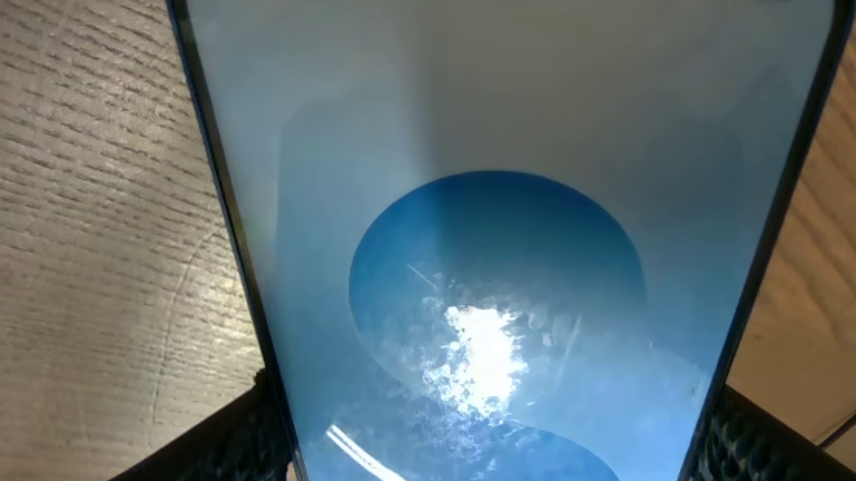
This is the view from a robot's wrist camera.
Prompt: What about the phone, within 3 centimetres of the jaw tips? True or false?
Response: False.

